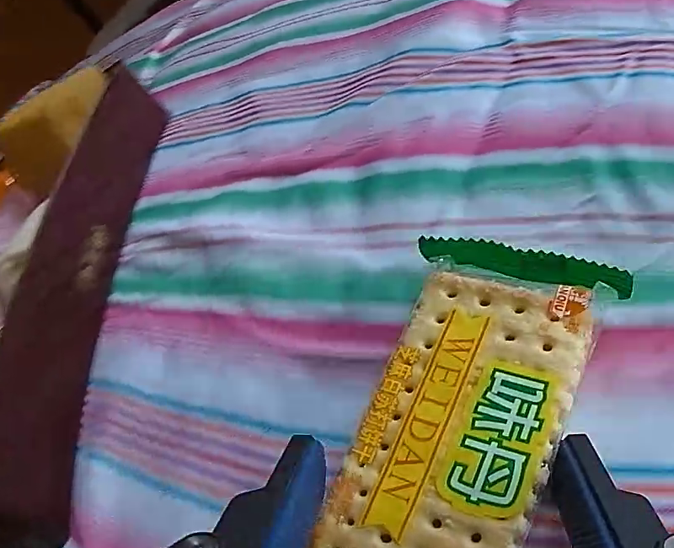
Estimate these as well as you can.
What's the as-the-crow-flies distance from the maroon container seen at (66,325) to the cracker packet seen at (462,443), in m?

Roughly 0.186 meters

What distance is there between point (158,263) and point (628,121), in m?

Roughly 0.207 meters

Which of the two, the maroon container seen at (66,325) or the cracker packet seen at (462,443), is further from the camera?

The maroon container

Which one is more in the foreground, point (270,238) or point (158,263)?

Point (270,238)

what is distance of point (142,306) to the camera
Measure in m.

Roughly 0.225 meters

